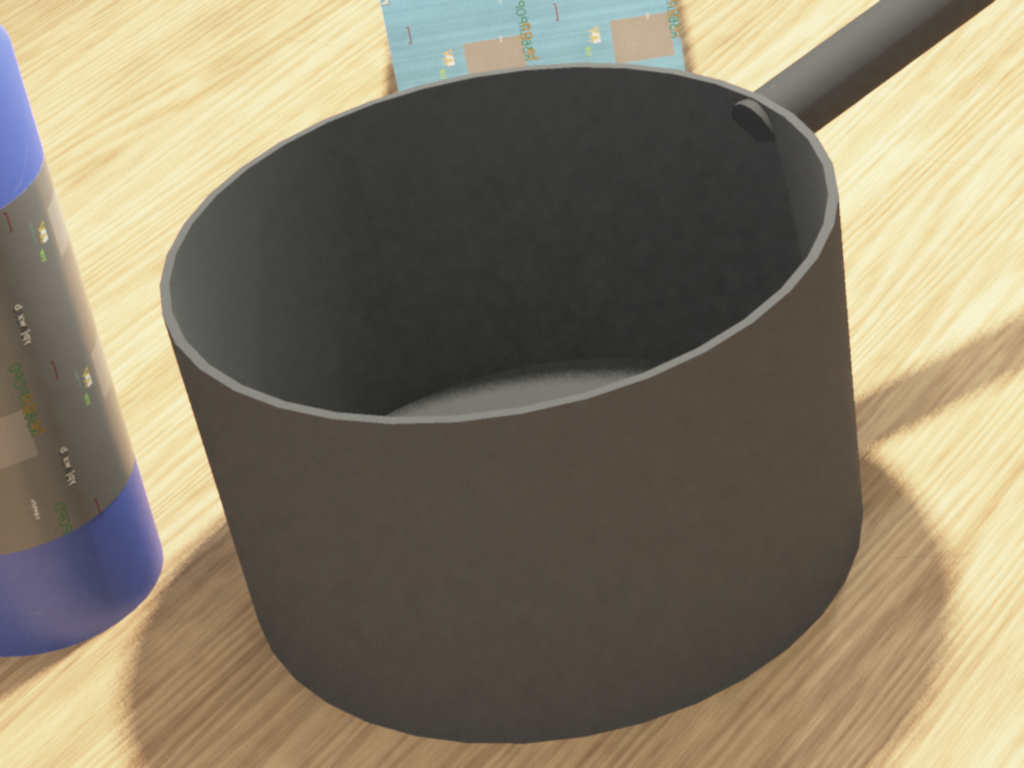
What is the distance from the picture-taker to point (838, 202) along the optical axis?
731 millimetres

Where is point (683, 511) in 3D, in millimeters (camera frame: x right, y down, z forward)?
(47, 35, 698)

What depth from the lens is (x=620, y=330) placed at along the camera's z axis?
0.88 meters

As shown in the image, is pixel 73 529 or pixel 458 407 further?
pixel 458 407

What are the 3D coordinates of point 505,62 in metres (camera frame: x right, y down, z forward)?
(-0.003, -0.130, 1.036)

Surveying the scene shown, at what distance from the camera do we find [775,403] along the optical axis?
0.70 metres

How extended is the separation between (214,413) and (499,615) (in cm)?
9.8

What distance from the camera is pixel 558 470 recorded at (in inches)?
26.70

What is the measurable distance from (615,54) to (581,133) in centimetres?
20.4

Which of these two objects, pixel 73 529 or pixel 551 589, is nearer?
pixel 551 589

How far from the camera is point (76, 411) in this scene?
2.543ft

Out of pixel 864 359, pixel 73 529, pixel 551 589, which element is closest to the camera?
pixel 551 589

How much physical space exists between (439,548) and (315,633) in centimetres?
6.7

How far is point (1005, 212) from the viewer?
929 millimetres

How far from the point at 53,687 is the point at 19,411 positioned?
90mm

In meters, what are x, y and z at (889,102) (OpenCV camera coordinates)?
(0.149, -0.111, 1.011)

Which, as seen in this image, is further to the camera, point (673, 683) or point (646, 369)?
point (646, 369)

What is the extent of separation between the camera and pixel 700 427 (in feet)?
2.25

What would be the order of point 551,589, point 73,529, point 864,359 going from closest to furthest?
point 551,589, point 73,529, point 864,359

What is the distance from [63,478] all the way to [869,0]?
18.25 inches

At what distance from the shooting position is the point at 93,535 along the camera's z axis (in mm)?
794

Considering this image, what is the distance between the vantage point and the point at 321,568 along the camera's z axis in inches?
28.34

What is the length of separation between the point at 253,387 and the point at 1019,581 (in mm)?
247
